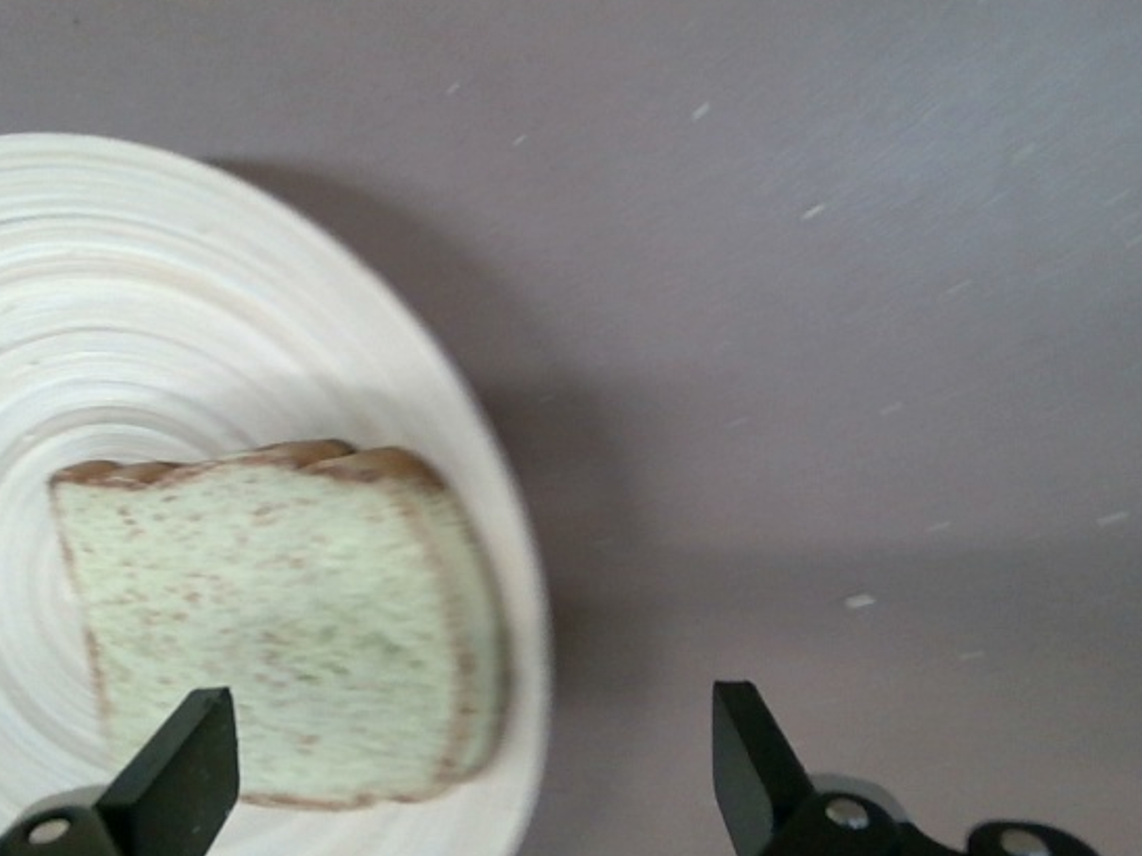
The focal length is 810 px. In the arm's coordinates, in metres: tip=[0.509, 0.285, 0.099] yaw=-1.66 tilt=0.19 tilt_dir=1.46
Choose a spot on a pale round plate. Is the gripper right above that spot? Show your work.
Pale round plate: pixel (76, 298)
Where the gripper would land: (525, 603)
Error right in the picture ≈ -0.138 m
Error up in the picture ≈ 0.084 m
Picture right, in the arm's axes = (cos(yaw), sin(yaw)) = (cos(-1.66), sin(-1.66)) = (-0.089, -0.996)
Picture up, in the arm's axes = (-sin(yaw), cos(yaw)) = (0.996, -0.089)
Move = error right × picture right + error up × picture up = -0.138 × (-0.089, -0.996) + 0.084 × (0.996, -0.089) = (0.096, 0.130) m
Goal = tip + move = (0.509, 0.285) + (0.096, 0.130) = (0.605, 0.415) m
Length of the move = √(0.096² + 0.130²) = 0.162 m
Lined up (within 0.02 m)? 0.162 ≥ 0.02, so no
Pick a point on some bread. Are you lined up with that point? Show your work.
Bread: pixel (307, 577)
Where the gripper would land: (525, 603)
Error right in the picture ≈ -0.059 m
Error up in the picture ≈ 0.006 m
Picture right, in the arm's axes = (cos(yaw), sin(yaw)) = (cos(-1.66), sin(-1.66)) = (-0.089, -0.996)
Picture up, in the arm's axes = (-sin(yaw), cos(yaw)) = (0.996, -0.089)
Move = error right × picture right + error up × picture up = -0.059 × (-0.089, -0.996) + 0.006 × (0.996, -0.089) = (0.011, 0.058) m
Goal = tip + move = (0.509, 0.285) + (0.011, 0.058) = (0.520, 0.343) m
Length of the move = √(0.011² + 0.058²) = 0.059 m
Lined up (within 0.02 m)? 0.059 ≥ 0.02, so no
